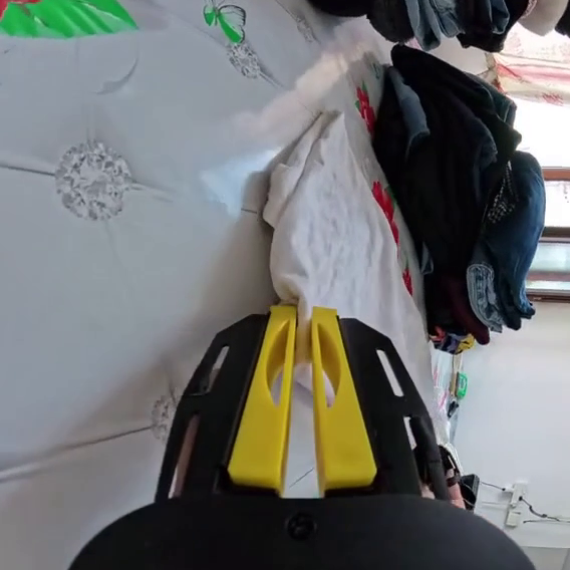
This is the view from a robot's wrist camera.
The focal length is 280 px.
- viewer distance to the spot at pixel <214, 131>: 17 cm.
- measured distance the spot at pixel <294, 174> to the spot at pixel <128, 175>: 13 cm.
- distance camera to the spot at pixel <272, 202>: 20 cm.
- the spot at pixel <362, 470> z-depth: 6 cm.
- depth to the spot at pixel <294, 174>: 21 cm.
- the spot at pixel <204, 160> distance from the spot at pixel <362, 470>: 17 cm.
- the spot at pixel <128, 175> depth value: 13 cm.
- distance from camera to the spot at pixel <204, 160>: 16 cm.
